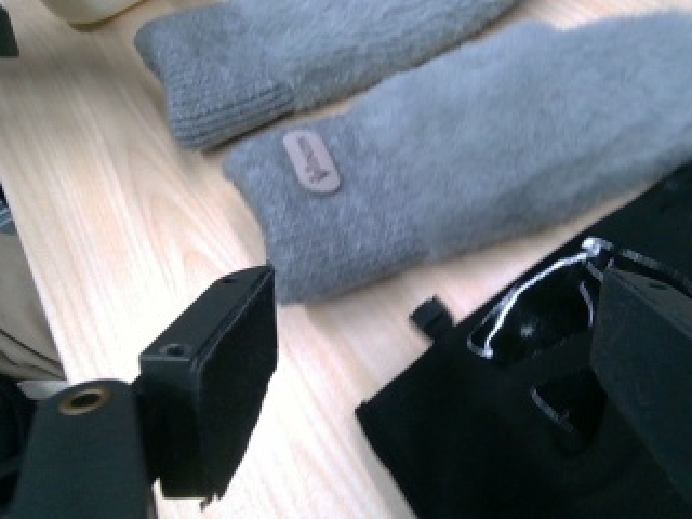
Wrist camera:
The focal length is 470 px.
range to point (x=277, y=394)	18.4 centimeters
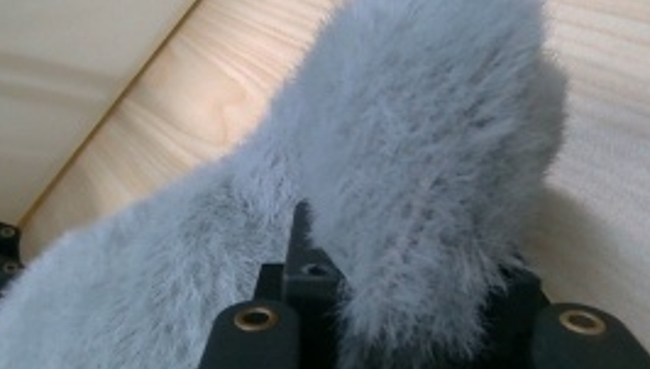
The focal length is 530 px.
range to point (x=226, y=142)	23.8 centimeters
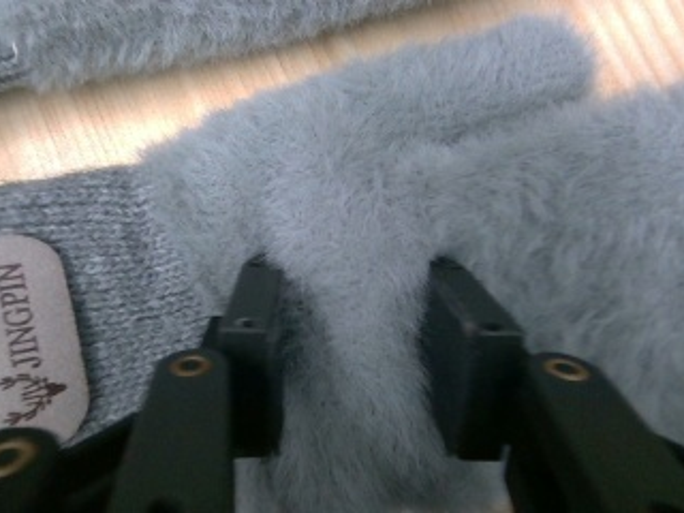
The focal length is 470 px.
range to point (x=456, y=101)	9.6 centimeters
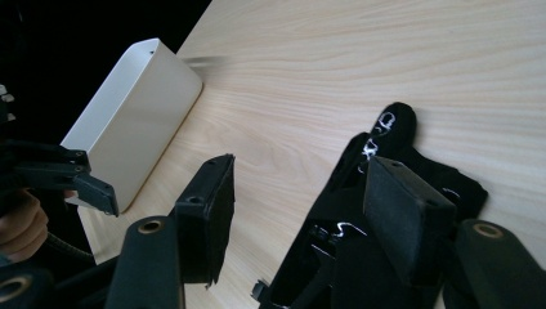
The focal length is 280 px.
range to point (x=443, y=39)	22.3 centimeters
